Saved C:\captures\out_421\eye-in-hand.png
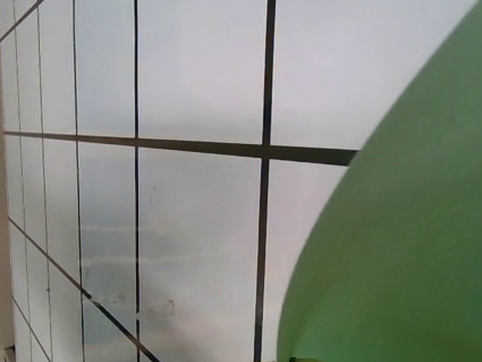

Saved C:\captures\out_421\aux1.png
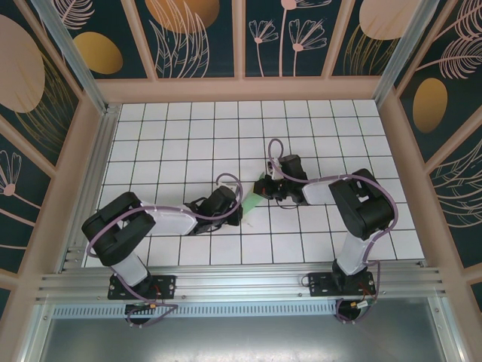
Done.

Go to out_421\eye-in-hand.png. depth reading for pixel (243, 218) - 5.6 in
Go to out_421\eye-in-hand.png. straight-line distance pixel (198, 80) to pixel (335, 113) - 2.7 in
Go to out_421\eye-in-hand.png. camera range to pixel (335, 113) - 4.3 in
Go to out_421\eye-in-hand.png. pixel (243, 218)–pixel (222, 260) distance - 0.8 in
